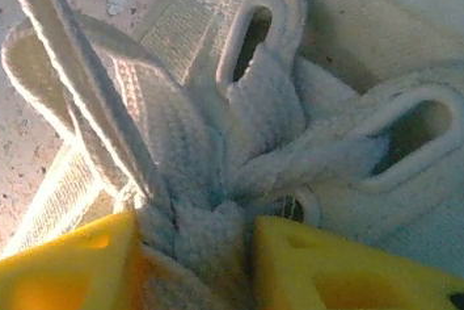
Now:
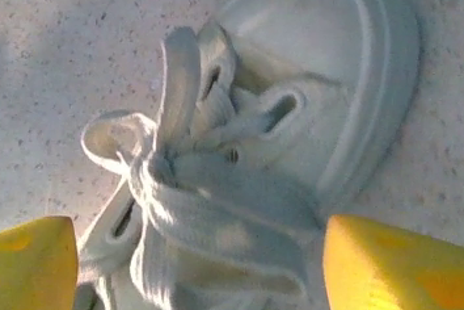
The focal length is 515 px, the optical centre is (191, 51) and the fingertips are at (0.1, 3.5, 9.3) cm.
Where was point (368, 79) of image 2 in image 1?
out of view
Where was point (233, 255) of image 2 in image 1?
out of view
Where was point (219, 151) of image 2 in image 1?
[268, 200]
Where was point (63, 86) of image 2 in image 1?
out of view
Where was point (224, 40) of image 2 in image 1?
out of view
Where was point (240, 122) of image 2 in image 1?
[318, 146]
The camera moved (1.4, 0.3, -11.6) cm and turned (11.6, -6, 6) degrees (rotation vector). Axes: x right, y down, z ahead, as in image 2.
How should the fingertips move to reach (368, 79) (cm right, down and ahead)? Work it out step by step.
Same point in image 1: out of view, so can't triangulate
Depth ≈ 18.8 cm
Right of the camera = (x − centre x) × depth ÷ focal length = (368 − 191) × 18.8 ÷ 515 = 6.5 cm
Down from the camera = (y − centre y) × depth ÷ focal length = (79 − 51) × 18.8 ÷ 515 = 1.0 cm
Offset = (right, down, depth) − fingertips = (6.5, 1.0, 18.8) − (0.1, 3.5, 9.3) = (6.4, -2.5, 9.5) cm
Between the fingers? no
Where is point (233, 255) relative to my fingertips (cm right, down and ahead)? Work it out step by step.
Same point in image 1: out of view, so can't triangulate
Depth ≈ 16.5 cm
Right of the camera = (x − centre x) × depth ÷ focal length = (233 − 191) × 16.5 ÷ 515 = 1.3 cm
Down from the camera = (y − centre y) × depth ÷ focal length = (255 − 51) × 16.5 ÷ 515 = 6.5 cm
Offset = (right, down, depth) − fingertips = (1.3, 6.5, 16.5) − (0.1, 3.5, 9.3) = (1.2, 3.0, 7.2) cm
Between the fingers? no
